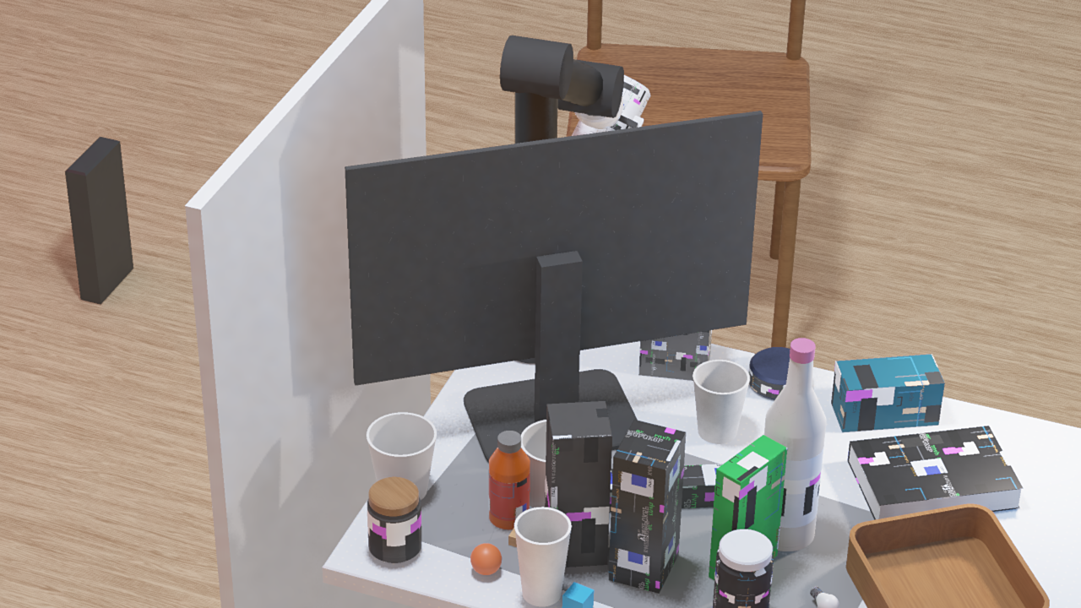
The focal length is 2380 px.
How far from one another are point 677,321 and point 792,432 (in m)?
0.332

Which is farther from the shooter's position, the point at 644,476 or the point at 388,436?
the point at 388,436

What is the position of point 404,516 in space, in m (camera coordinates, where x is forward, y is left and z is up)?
(2.975, 0.169, -0.265)

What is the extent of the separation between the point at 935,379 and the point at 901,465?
15.3 cm

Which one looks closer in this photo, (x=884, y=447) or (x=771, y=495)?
(x=771, y=495)

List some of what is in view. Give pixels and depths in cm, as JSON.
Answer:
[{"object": "cup", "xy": [403, 447], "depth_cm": 313.8}, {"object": "bottle", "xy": [508, 480], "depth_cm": 302.6}]

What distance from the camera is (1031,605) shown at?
294.3cm

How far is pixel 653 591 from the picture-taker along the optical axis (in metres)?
2.980

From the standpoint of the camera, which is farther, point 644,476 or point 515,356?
point 515,356

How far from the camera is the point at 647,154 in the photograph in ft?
9.975

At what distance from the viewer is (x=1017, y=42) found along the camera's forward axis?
5.512 metres

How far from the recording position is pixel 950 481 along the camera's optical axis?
122.39 inches

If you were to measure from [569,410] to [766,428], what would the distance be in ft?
0.815

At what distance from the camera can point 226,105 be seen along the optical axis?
17.188 feet

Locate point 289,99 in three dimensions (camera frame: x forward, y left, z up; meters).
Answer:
(2.939, 0.310, 0.253)

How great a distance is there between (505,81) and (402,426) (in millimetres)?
471

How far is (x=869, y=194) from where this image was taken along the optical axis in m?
4.982

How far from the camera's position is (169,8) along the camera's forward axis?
559.2cm
